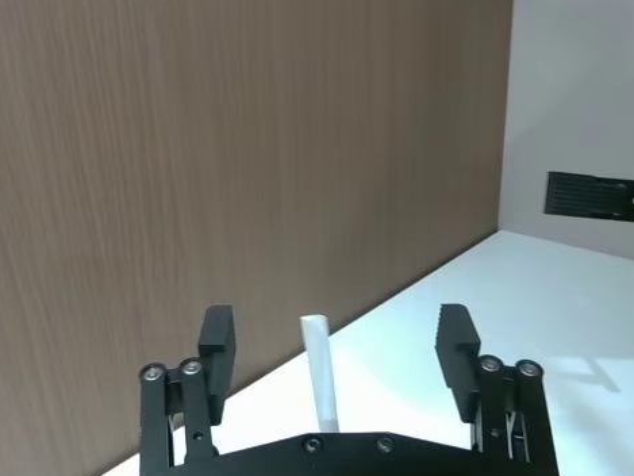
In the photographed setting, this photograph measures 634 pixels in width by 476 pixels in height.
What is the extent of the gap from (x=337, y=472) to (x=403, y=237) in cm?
52.4

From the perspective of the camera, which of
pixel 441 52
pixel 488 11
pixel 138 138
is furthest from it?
pixel 488 11

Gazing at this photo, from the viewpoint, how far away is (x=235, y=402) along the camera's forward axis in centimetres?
48.5

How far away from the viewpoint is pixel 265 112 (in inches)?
17.28

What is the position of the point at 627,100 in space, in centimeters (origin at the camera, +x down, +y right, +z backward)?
(-16.8, 38.0, -63.8)

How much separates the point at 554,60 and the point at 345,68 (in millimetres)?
345

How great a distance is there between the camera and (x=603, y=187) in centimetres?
21.9

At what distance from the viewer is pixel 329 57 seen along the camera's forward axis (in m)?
0.47

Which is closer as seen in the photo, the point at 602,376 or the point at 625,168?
the point at 602,376

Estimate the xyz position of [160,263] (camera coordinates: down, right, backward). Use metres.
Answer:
(0.019, -0.119, -0.406)

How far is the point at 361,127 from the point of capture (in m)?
0.53

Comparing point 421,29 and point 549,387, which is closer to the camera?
point 549,387

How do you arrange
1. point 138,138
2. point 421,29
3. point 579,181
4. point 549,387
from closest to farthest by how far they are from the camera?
point 579,181
point 138,138
point 549,387
point 421,29

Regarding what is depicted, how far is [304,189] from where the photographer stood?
49.9cm

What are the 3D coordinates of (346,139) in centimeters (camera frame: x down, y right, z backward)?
(-9.7, 2.9, -52.2)

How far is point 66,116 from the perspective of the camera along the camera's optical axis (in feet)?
1.07

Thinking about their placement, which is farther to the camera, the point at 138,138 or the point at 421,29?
the point at 421,29

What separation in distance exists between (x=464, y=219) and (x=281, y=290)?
34.2 centimetres

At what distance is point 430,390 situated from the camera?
49.2 centimetres

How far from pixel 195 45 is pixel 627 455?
448 mm

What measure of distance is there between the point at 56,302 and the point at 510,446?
0.31m

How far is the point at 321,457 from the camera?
0.14 meters

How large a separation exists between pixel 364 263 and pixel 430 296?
11.0cm
